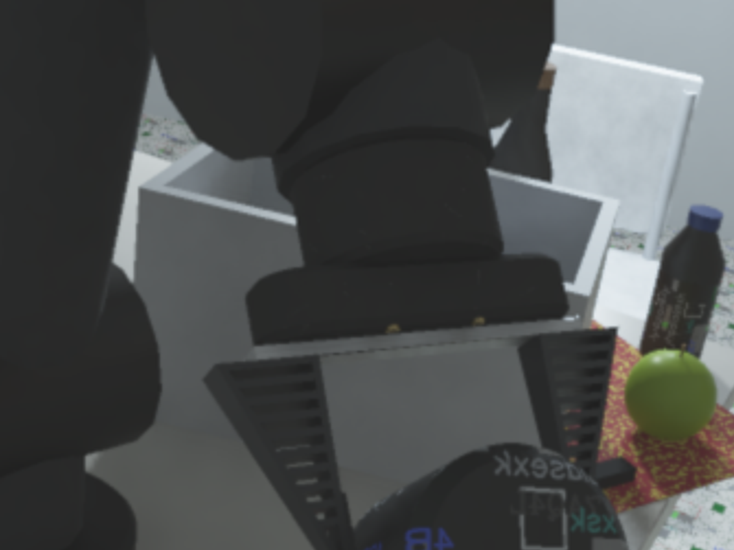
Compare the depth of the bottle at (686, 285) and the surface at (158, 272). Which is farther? The bottle at (686, 285)
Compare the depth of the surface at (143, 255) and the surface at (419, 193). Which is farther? The surface at (143, 255)
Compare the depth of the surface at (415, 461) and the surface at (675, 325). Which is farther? The surface at (675, 325)
